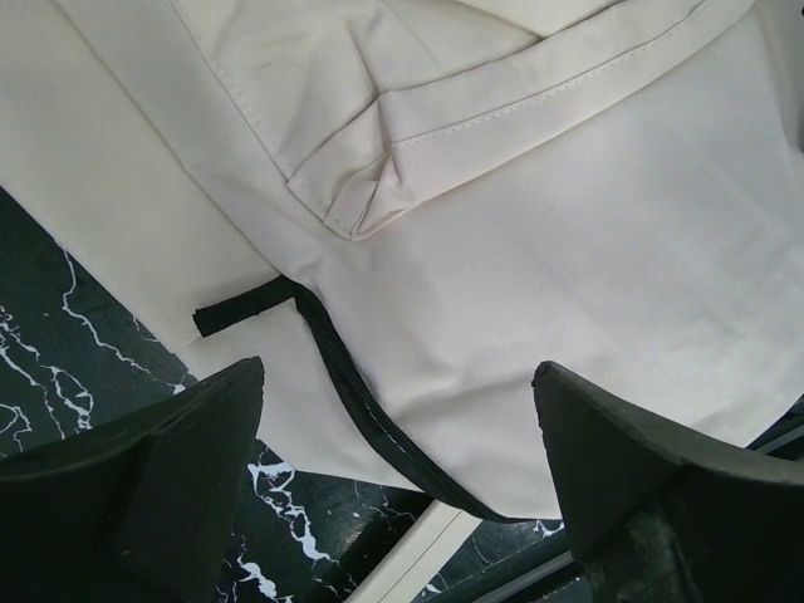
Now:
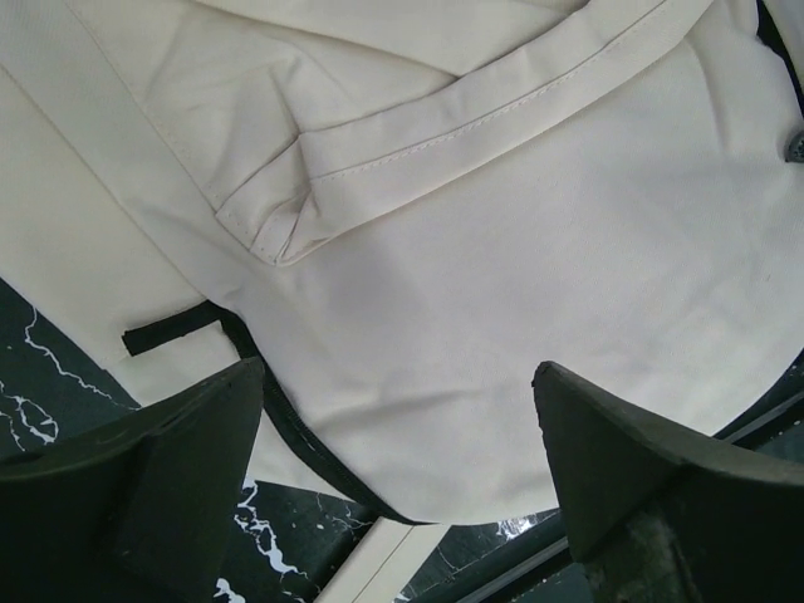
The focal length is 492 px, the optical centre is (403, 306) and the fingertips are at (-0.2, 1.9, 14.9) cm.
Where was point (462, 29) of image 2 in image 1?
out of view
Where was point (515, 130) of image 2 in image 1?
[599, 95]
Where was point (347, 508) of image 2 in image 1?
[384, 497]
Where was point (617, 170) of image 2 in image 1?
[691, 139]
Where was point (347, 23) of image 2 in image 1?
out of view
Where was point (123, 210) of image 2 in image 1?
[191, 176]
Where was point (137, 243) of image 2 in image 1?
[204, 211]
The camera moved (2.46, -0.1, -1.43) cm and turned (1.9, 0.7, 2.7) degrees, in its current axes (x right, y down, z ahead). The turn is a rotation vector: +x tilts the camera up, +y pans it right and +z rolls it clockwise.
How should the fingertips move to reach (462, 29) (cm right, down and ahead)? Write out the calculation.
Match in image 1: out of view, so can't triangulate
Estimated depth ≈ 21.4 cm
Right of the camera ≈ 2.6 cm
Down from the camera ≈ -12.2 cm
From the fingertips = (right, down, depth) - fingertips = (2.6, -12.2, 21.4) - (-0.2, 1.9, 14.9) = (2.8, -14.1, 6.5) cm
Would closing now pinch that exact spot? no
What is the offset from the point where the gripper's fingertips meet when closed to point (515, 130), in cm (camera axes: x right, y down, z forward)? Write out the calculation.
Match in image 1: (599, 95)
Lens distortion: small
Without the rotation = (599, 95) rotated by (-1.9, -0.7, -2.7) degrees = (580, 106)
Parallax in x = 580 - 515 = 65 px
Pixels from centre = 580 - 403 = 177 px
Depth = (focal length × move right - pixels from centre × move ahead) / parallax = (492 × 2.46 - 177 × (-1.43)) / 65 = (1210.32 - (-253.11)) / 65 = 1463.43 / 65 = 22.5 cm
Right of the camera = (x - centre x) × depth / focal length = (515 - 403) × 22.5 / 492 = 5.1 cm
Down from the camera = (y - centre y) × depth / focal length = (130 - 306) × 22.5 / 492 = -8.0 cm
From the fingertips = (right, down, depth) - fingertips = (5.1, -8.0, 22.5) - (-0.2, 1.9, 14.9) = (5.3, -9.9, 7.6) cm
Would closing now pinch that exact spot? no
